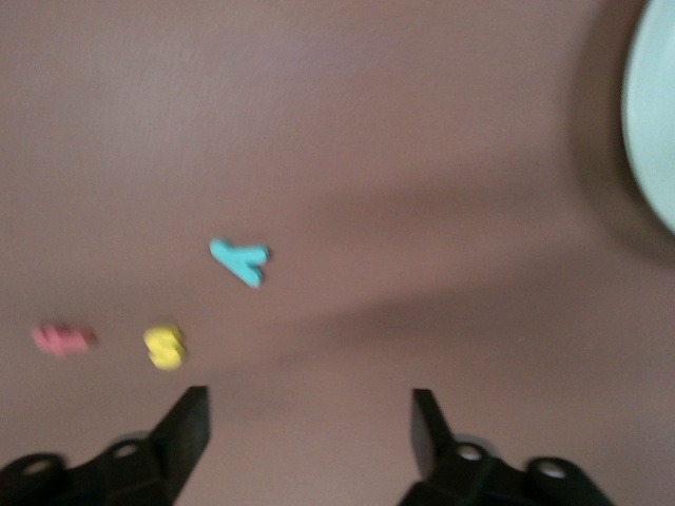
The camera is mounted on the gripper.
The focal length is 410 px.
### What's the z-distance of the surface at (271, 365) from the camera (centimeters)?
26.9 centimetres

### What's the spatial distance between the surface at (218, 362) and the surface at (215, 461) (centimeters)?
8.2 centimetres

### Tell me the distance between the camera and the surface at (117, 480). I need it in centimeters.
9.8 centimetres

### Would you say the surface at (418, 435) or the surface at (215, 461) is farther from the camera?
the surface at (215, 461)

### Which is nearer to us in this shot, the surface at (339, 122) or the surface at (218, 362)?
the surface at (339, 122)

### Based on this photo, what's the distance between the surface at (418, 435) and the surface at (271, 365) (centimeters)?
15.0 centimetres

